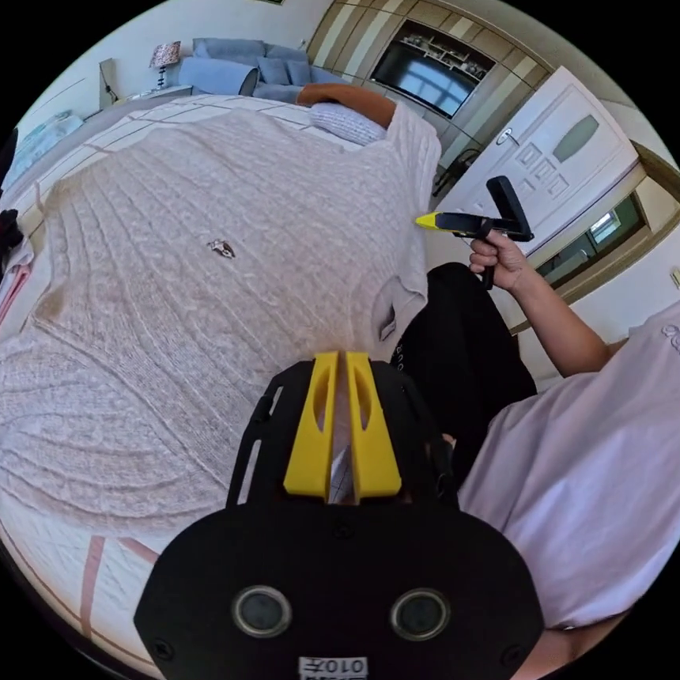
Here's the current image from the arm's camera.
farther of the point at column 503, row 349 and the point at column 491, row 252 ... point at column 503, row 349
the point at column 383, row 462 distance from lens (m) ... 0.066
the point at column 271, row 334 depth from viewpoint (m) ... 0.177
